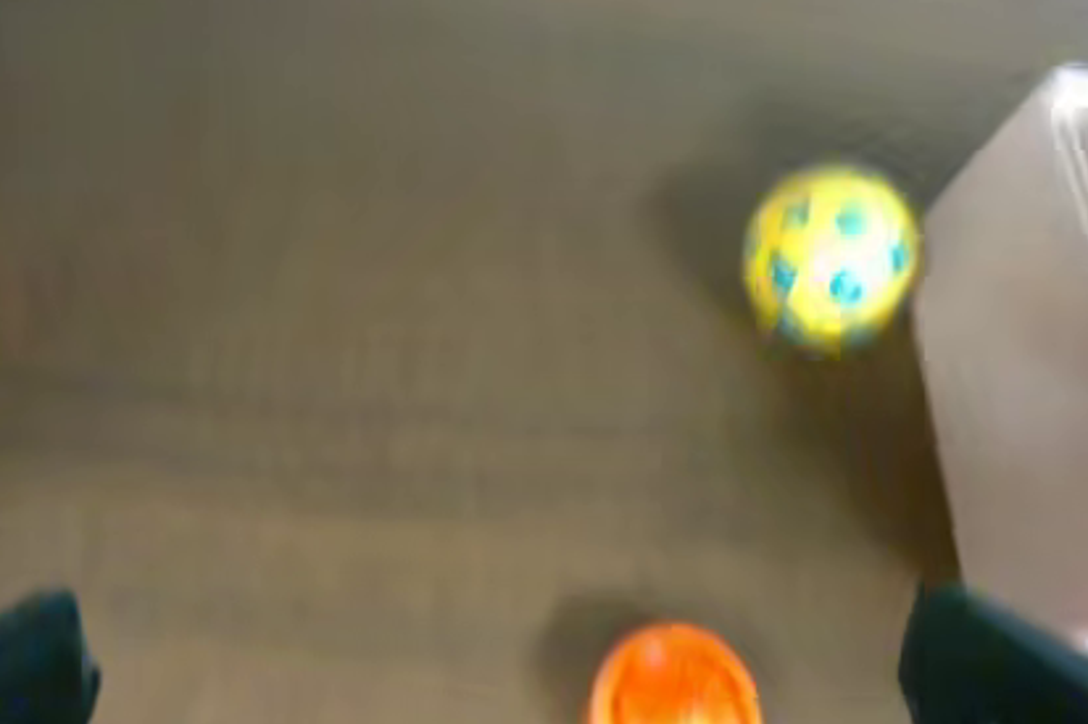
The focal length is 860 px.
Q1. Sharing only one half of the picture, right or left, which half would mostly show the yellow lettered ball? Format: JSON
A1. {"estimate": "right"}

Q2. Looking from the bottom of the picture upward, is the orange wheel toy seen later than the yellow lettered ball? Format: JSON
A2. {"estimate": "no"}

Q3. If you stood where the camera is, facing the same way, which way, right or left, would you turn your head to look straight at the yellow lettered ball? Format: JSON
A3. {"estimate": "right"}

